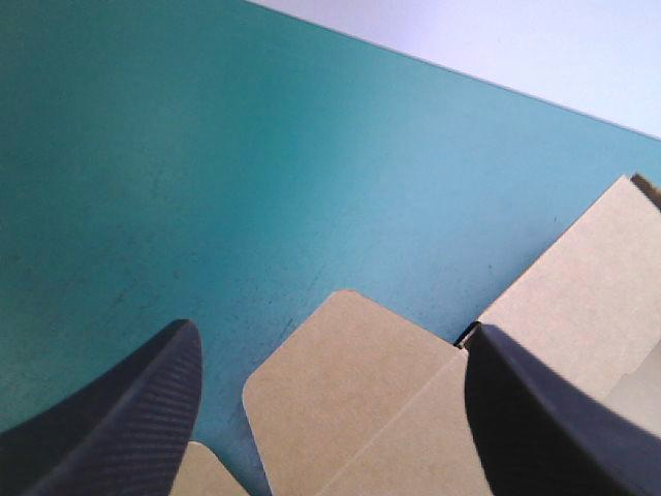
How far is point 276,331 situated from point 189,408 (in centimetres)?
36.1

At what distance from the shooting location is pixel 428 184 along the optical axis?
1.765 feet

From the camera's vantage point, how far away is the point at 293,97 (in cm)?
58.2

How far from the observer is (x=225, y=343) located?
46.2 centimetres

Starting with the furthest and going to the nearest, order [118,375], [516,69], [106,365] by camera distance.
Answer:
[516,69] > [106,365] > [118,375]

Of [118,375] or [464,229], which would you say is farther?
[464,229]

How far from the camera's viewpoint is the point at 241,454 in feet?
1.398

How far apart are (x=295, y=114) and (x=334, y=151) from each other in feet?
0.211

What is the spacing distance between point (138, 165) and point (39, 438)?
0.503 m

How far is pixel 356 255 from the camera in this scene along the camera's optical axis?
0.503m

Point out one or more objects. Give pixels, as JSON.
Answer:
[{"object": "box", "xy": [351, 393]}]

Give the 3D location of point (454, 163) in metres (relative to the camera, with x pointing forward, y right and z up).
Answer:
(0.549, 0.135, 0.065)

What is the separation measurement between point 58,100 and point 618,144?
620 millimetres

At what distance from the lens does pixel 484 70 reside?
1.979ft

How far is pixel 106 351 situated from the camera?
457 mm

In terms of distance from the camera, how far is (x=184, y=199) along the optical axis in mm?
524

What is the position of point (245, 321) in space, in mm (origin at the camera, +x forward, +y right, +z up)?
(472, -78, -90)

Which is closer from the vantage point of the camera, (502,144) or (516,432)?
(516,432)
